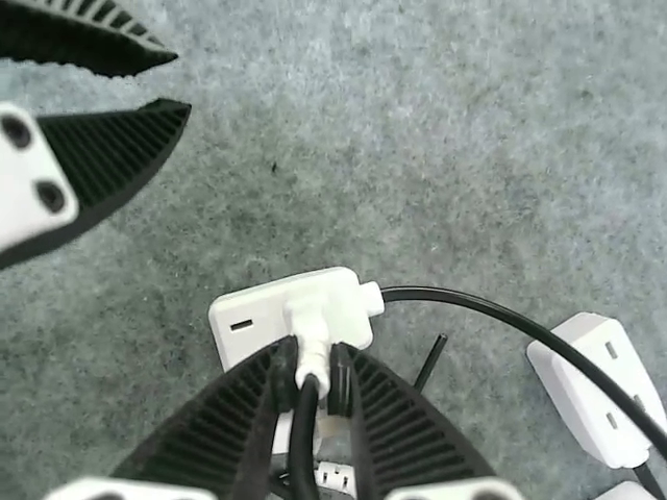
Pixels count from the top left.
**Question:** Need depth of the spot at pixel [255, 88] from the camera. [centimeters]
**Answer:** 14.5

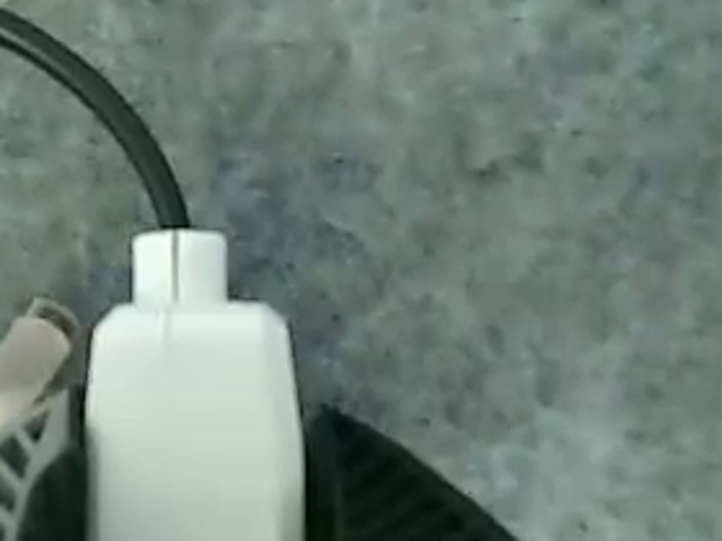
**Question:** Need depth of the spot at pixel [648, 218] from the camera. [centimeters]
**Answer:** 14.3

